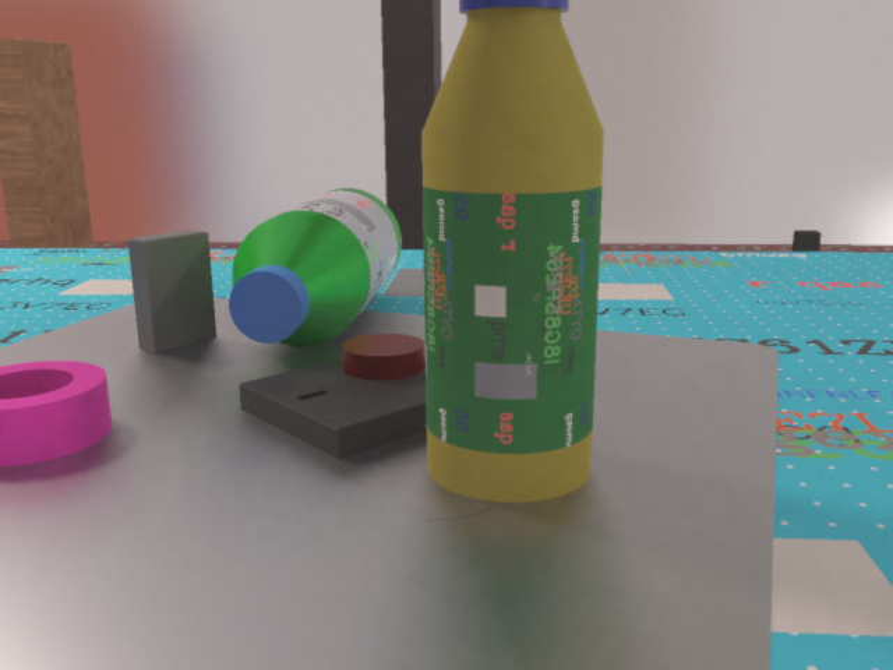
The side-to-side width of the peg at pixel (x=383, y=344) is 3.2 cm.
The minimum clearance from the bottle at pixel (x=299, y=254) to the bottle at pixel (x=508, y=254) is 9.0 cm.
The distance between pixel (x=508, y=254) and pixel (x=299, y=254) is 16.2 cm.
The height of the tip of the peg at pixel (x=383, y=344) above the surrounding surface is 0.9 cm.
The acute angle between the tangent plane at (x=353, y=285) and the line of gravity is 0°.
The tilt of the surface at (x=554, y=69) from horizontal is 66°.
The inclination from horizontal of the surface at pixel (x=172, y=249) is 90°.
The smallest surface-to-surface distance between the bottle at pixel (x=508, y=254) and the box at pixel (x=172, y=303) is 17.1 cm.
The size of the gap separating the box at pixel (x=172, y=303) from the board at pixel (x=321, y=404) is 9.1 cm.
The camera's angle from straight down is 74°.
